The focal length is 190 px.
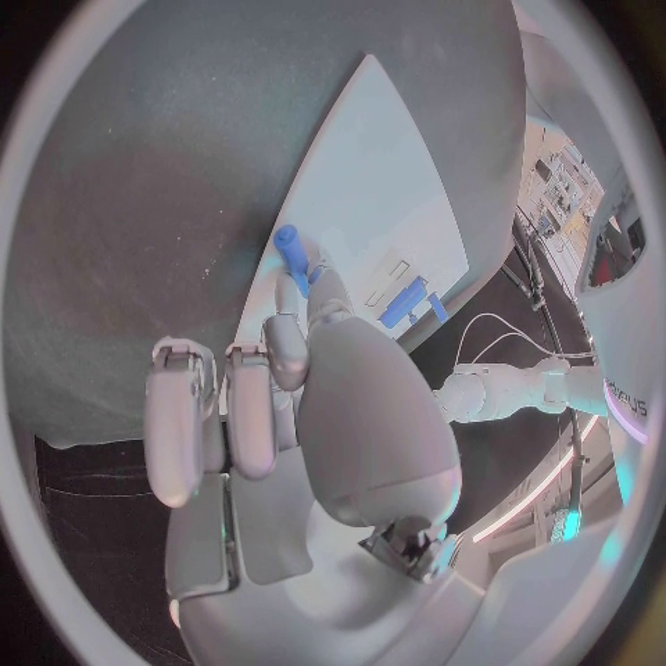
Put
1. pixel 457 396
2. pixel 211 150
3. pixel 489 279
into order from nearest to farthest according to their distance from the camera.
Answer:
pixel 211 150 → pixel 457 396 → pixel 489 279

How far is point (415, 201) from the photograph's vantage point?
130 mm

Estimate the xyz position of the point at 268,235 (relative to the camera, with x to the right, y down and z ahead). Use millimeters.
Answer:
(-36, -49, 109)

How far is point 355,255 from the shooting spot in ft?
0.493

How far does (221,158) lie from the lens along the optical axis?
0.208 ft

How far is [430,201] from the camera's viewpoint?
136mm

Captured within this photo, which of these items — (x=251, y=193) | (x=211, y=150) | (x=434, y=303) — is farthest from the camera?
(x=434, y=303)

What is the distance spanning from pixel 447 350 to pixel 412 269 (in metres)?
0.688

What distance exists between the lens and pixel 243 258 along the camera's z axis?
0.112m

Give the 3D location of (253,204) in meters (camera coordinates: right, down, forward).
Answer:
(-0.040, -0.056, 0.089)

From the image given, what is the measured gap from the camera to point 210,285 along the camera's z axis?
0.113m

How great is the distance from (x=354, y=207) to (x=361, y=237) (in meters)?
0.027

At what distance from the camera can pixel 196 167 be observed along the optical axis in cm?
6.0

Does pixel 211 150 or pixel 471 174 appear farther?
pixel 471 174

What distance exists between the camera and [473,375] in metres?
0.360

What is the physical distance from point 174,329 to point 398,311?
0.227m

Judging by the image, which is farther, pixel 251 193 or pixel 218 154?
pixel 251 193

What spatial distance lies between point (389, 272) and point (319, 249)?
0.080 metres

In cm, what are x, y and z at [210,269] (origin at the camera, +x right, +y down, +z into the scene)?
(-7.5, -3.2, 10.5)

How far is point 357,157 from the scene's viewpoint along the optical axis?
0.087m

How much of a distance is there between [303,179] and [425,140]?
8.7 centimetres

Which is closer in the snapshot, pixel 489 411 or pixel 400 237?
pixel 400 237
